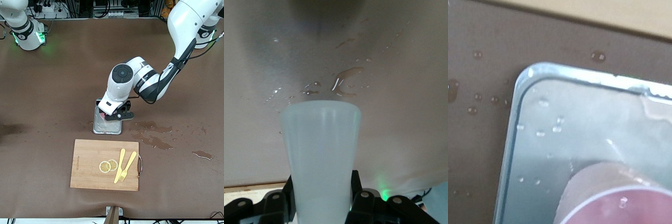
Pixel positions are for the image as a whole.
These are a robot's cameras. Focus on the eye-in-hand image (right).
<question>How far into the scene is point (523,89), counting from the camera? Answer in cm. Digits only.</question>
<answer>22.6</answer>
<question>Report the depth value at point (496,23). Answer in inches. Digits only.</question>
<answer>10.1</answer>
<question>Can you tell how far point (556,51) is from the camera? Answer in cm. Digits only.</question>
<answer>26.0</answer>
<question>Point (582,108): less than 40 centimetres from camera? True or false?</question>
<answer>True.</answer>
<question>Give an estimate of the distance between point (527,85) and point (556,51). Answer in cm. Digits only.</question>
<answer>4.6</answer>
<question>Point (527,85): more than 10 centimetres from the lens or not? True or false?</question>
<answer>True.</answer>
